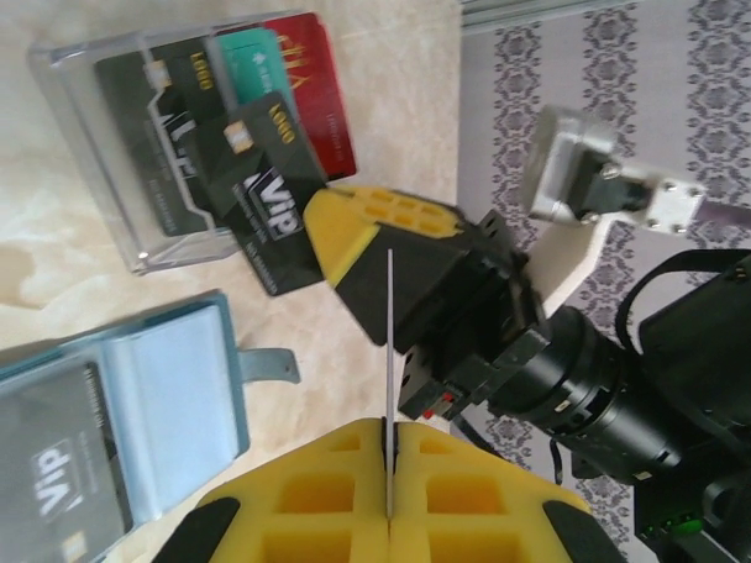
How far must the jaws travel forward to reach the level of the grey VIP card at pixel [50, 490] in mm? 67
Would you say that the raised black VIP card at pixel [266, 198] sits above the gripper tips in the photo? yes
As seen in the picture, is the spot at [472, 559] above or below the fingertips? below
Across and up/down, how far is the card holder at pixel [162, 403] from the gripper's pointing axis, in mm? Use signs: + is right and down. -118, 99
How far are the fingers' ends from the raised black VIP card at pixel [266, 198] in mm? 144
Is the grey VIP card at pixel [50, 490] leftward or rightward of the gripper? left
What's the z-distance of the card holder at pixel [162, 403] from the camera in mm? 249
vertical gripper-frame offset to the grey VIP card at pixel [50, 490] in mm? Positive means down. 95
